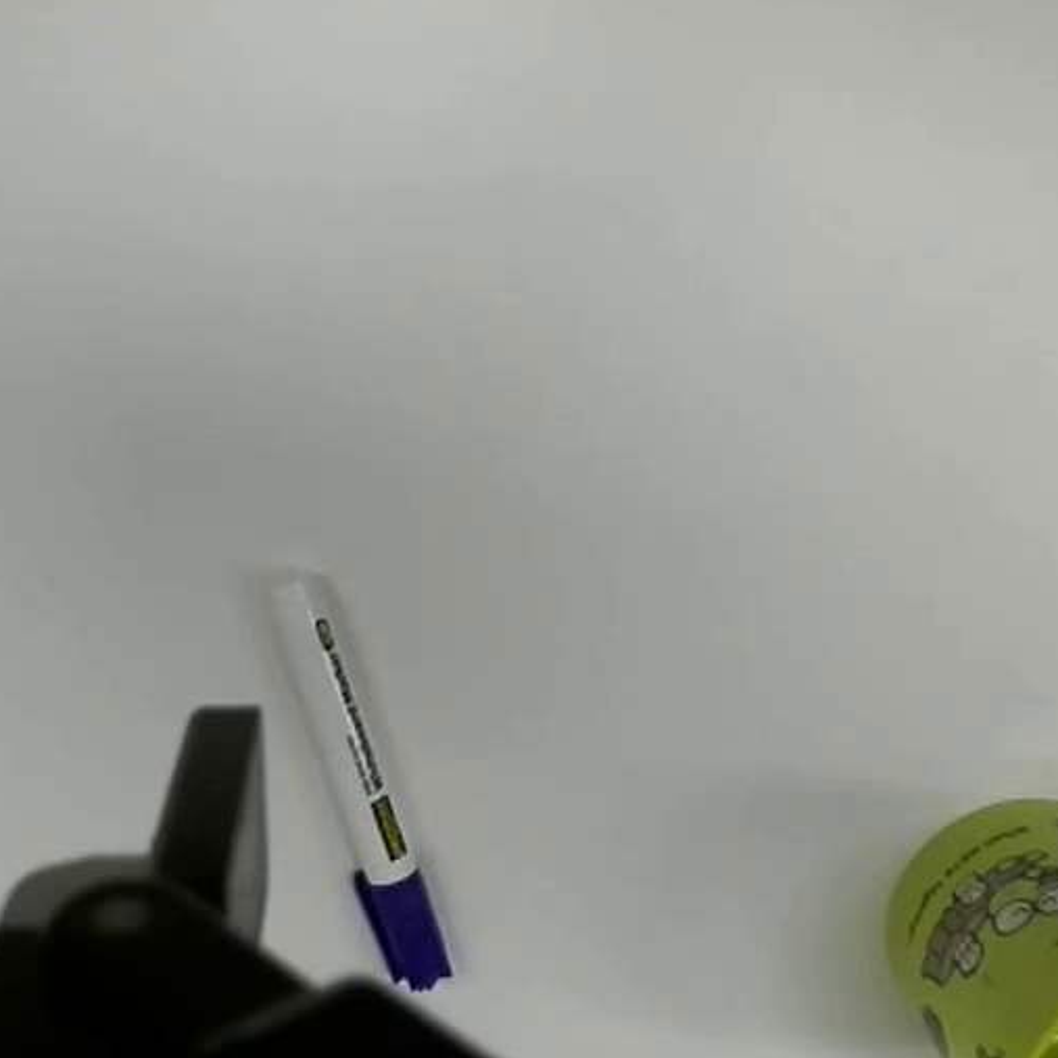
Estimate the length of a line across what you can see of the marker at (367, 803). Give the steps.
Real size ≈ 13.2 cm
Endpoints: (301, 575), (422, 990)
Size in the image = √((422 - 301)² + (990 - 575)²) = 432 px
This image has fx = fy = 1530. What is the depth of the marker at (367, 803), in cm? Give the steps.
Distance from the camera = focal length · real size / size in the image = 1530 · 13.2 / 432 = 46.8 cm
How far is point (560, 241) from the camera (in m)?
0.411
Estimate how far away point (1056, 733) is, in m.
0.451
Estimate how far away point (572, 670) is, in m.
0.444
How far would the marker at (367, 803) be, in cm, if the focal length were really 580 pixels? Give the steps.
Distance from the camera = focal length · real size / size in the image = 580 · 13.2 / 432 = 17.7 cm
